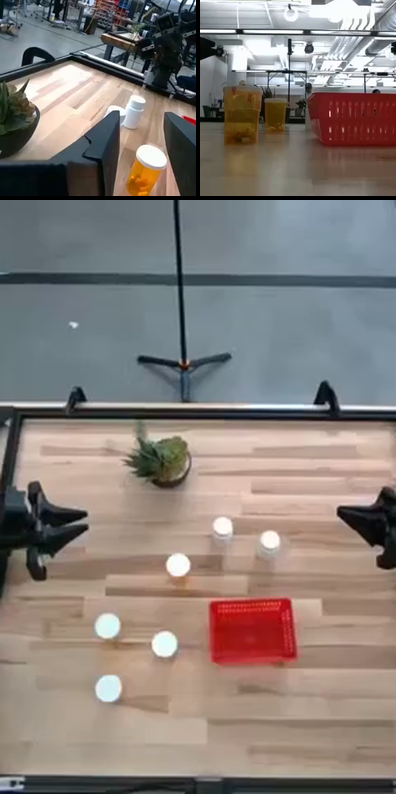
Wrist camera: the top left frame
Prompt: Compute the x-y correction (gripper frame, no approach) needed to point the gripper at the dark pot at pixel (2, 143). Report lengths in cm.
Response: Left by 16.8 cm, then down by 9.6 cm

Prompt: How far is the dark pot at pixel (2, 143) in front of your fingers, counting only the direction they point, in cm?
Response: About 11.2 cm

